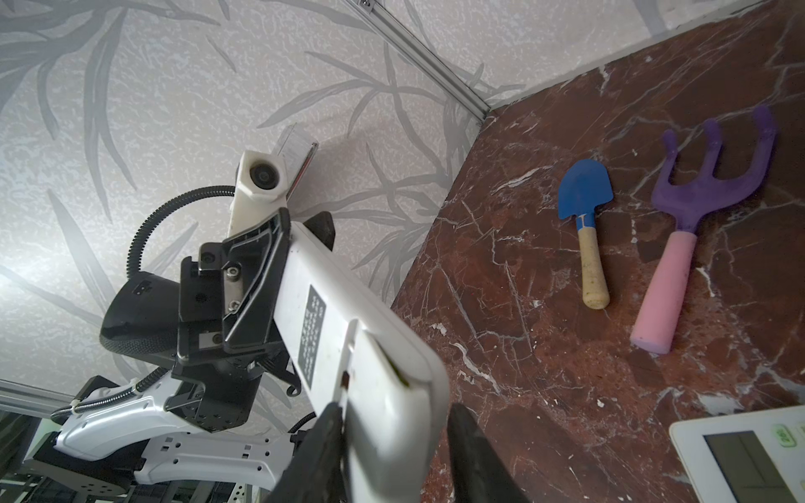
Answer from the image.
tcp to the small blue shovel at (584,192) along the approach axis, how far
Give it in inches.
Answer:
11.5 in.
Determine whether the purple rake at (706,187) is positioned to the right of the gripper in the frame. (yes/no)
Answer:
Yes.
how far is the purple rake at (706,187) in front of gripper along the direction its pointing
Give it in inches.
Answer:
7.5 in.
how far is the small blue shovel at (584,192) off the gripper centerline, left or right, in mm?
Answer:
250 mm right.
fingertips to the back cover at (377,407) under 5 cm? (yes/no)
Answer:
Yes.
